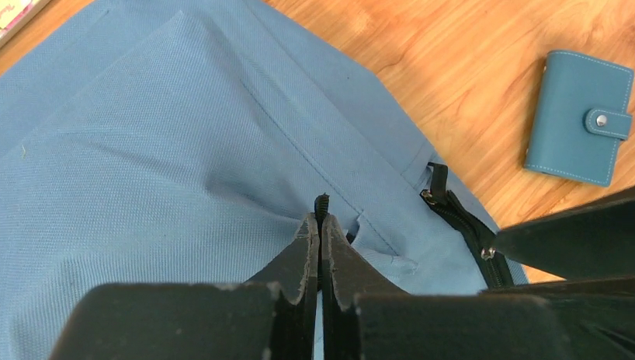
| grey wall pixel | not in this picture |
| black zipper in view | YES |
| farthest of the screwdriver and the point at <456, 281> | no screwdriver visible |
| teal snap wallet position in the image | <583, 116> |
